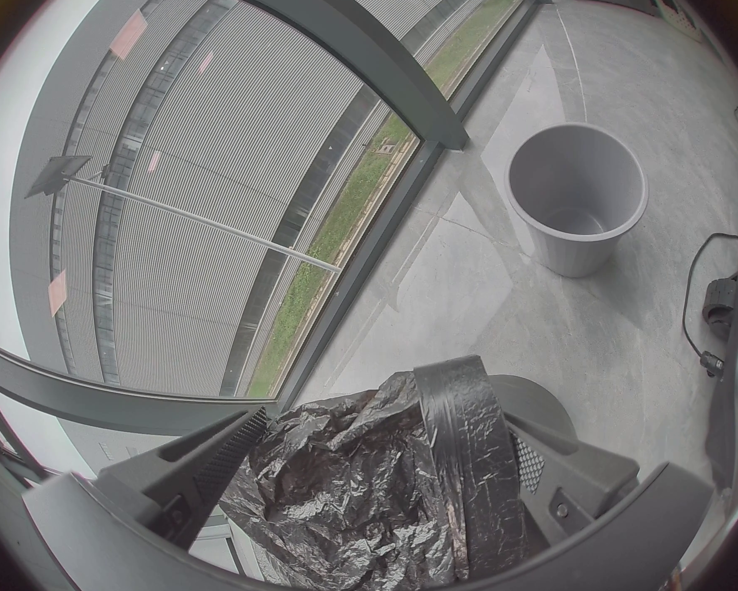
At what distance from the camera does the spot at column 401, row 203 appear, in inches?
Maybe 29.0 inches.
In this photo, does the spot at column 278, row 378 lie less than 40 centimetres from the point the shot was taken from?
no
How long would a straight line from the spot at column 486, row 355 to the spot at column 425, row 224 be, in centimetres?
Around 45.1 centimetres.
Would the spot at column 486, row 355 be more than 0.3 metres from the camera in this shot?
yes
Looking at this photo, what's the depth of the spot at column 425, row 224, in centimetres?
69.5 centimetres.
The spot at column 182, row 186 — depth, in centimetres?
Estimated at 42.7 centimetres.
